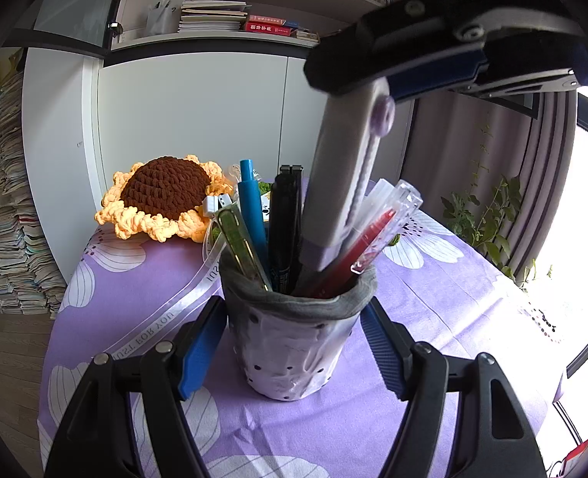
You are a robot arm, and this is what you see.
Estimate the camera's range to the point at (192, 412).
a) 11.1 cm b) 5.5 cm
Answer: a
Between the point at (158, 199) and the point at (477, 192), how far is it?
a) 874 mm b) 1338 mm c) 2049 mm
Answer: a
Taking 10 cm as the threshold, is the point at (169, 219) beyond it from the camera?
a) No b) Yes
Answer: b
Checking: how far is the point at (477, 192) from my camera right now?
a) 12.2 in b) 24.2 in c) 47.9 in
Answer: b
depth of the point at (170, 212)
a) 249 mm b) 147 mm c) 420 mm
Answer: a
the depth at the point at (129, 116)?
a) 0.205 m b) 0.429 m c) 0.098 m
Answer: b
